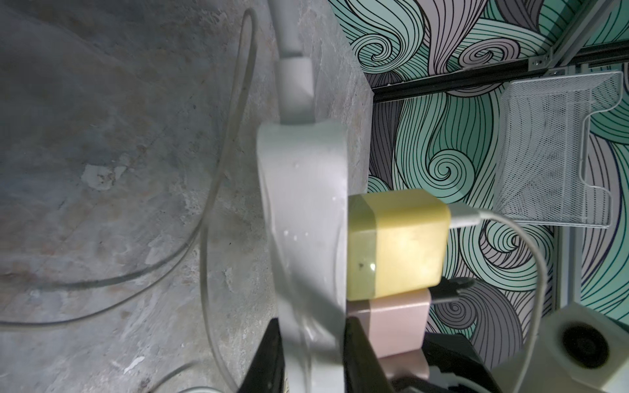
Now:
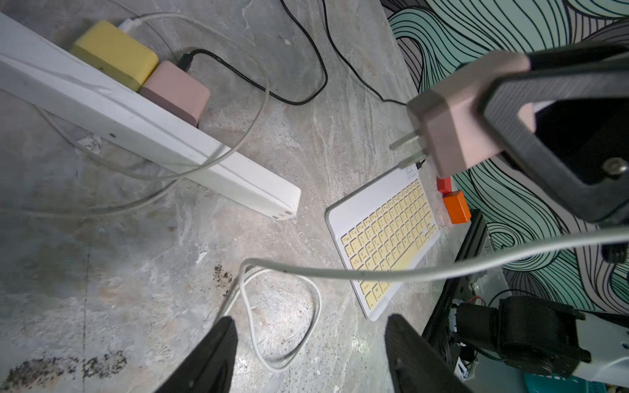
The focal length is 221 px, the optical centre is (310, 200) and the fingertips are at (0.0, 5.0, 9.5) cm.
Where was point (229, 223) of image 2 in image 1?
[187, 322]
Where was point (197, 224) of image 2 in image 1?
[155, 315]
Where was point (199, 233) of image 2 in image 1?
[150, 329]
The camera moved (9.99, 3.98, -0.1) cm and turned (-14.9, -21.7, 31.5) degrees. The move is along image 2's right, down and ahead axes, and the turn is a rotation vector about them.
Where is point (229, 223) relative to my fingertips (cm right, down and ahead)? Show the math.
Same point in image 1: (187, 322)
Lens distortion: small
With the camera's turn undone = (187, 322) rotated by (14.9, 21.7, -31.5) degrees = (337, 268)
Disparity in x = 337 - 229 = 108 px
Pixels from centre = 337 - 310 = 27 px
Depth = (focal length * move right - pixels from centre * move ahead) / disparity = (221 * 9.99 - 27 * (-0.1)) / 108 = (2207.79 - (-2.7)) / 108 = 2210.49 / 108 = 20.5 cm
Right of the camera = (x - centre x) * depth / focal length = (229 - 310) * 20.5 / 221 = -7.5 cm
Down from the camera = (y - centre y) * depth / focal length = (223 - 200) * 20.5 / 221 = 2.1 cm
Offset = (right, down, depth) - fingertips = (-7.5, 2.1, 20.5) - (0.0, 5.0, 9.5) = (-7.5, -2.9, 11.0) cm
If I closed now, would that point be between the fingertips? no
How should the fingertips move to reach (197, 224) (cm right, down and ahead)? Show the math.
Same point in image 1: (155, 315)
Lens distortion: small
With the camera's turn undone = (155, 315) rotated by (14.9, 21.7, -31.5) degrees = (312, 272)
Disparity in x = 312 - 197 = 115 px
Pixels from centre = 312 - 310 = 2 px
Depth = (focal length * move right - pixels from centre * move ahead) / disparity = (221 * 9.99 - 2 * (-0.1)) / 115 = (2207.79 - (-0.2)) / 115 = 2207.99 / 115 = 19.2 cm
Right of the camera = (x - centre x) * depth / focal length = (197 - 310) * 19.2 / 221 = -9.8 cm
Down from the camera = (y - centre y) * depth / focal length = (224 - 200) * 19.2 / 221 = 2.1 cm
Offset = (right, down, depth) - fingertips = (-9.8, 2.1, 19.2) - (0.0, 5.0, 9.5) = (-9.8, -2.9, 9.7) cm
If I closed now, would that point be between the fingertips? no
